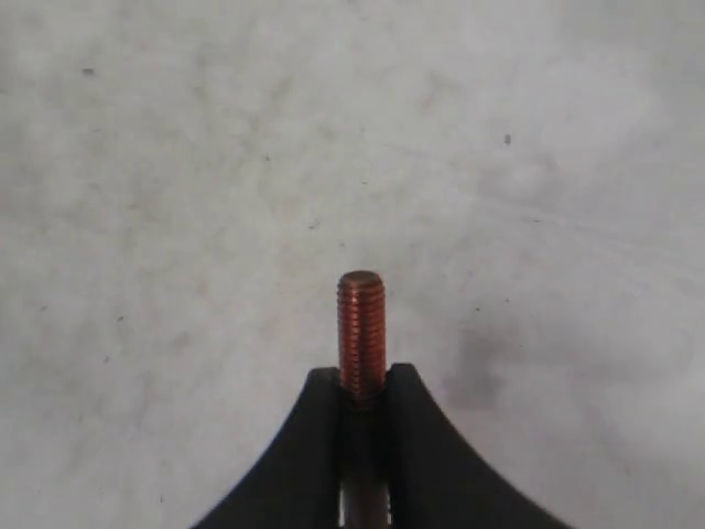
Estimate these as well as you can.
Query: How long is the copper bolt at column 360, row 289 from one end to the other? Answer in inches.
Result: roughly 1.0 inches
